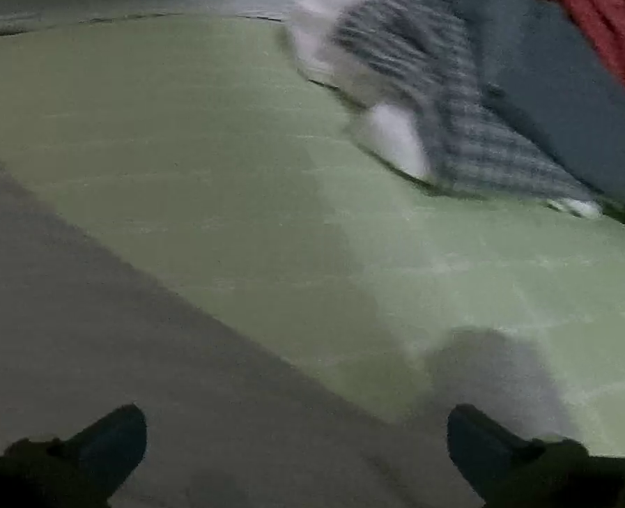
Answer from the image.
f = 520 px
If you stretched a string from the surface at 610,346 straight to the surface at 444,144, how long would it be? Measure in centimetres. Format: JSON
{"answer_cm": 14.9}
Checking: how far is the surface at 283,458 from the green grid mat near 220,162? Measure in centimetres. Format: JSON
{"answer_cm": 19.6}
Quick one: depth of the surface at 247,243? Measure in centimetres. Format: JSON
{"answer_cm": 26.3}
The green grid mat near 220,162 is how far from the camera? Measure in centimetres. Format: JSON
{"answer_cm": 31.7}
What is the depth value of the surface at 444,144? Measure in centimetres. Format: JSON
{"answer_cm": 29.7}
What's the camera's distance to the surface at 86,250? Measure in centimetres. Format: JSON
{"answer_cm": 24.2}
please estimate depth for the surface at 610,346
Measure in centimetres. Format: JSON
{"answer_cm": 24.4}
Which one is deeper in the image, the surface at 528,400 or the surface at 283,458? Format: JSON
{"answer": "surface at 528,400"}
